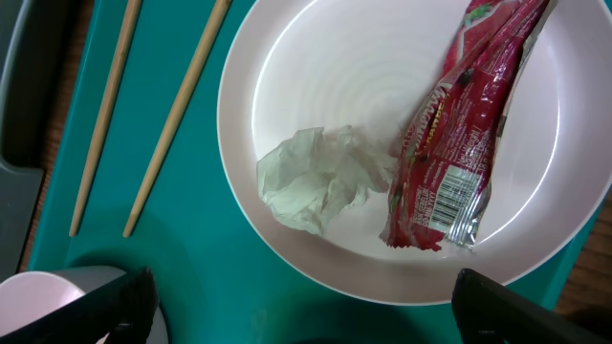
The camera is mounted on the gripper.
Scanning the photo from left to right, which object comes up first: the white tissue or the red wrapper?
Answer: the white tissue
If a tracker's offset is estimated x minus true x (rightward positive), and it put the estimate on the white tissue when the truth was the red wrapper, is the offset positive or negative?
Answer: negative
